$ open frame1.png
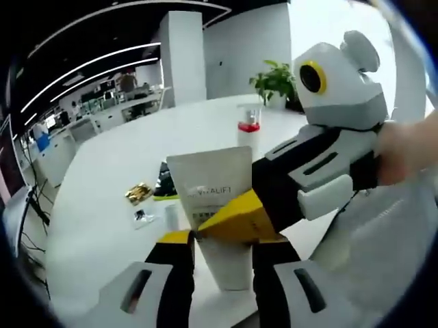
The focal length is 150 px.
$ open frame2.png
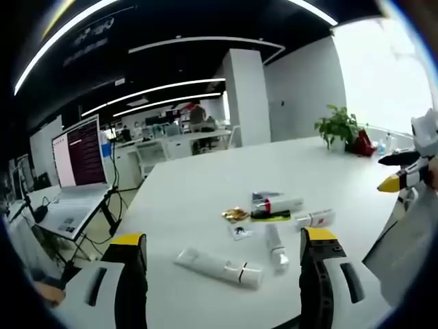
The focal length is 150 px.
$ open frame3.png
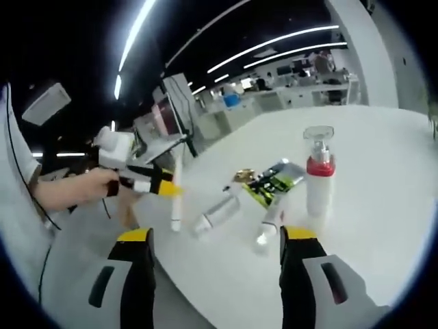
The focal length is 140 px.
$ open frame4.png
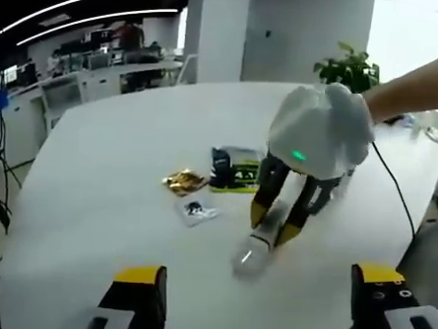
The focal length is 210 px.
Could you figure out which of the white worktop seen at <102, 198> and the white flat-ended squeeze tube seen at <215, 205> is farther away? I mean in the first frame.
The white worktop

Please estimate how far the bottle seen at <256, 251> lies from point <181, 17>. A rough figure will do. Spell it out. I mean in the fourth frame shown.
Five hundred fifty-seven centimetres

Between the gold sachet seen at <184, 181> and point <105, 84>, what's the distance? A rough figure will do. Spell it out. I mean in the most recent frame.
Two hundred fifteen centimetres

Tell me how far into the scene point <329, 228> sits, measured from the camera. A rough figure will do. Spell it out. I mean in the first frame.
Twenty centimetres

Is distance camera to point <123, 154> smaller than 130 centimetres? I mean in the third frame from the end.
No

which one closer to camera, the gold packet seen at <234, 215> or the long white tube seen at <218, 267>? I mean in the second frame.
The long white tube

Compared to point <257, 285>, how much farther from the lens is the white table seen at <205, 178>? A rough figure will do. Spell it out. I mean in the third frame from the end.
Fifty-three centimetres

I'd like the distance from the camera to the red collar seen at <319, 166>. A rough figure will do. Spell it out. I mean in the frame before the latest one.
Fourteen centimetres

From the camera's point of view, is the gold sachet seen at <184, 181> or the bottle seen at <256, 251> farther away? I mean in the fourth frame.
The gold sachet

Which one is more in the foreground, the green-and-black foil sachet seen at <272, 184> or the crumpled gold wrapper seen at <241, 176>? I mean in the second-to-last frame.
The green-and-black foil sachet

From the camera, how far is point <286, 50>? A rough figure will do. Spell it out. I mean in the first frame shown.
One hundred sixty-nine centimetres

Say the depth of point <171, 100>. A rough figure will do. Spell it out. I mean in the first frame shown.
Two hundred sixty-one centimetres

